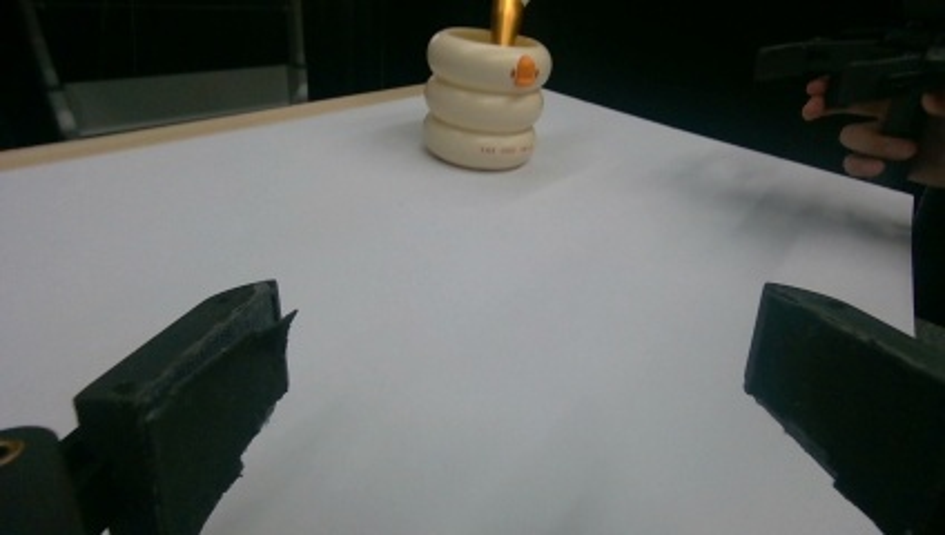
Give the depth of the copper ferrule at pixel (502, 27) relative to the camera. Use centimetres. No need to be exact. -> 40 cm.
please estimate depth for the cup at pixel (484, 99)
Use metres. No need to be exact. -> 0.38 m.
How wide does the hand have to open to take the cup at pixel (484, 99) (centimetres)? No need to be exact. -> 10 cm.
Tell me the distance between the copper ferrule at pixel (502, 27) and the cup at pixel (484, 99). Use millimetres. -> 70 mm.
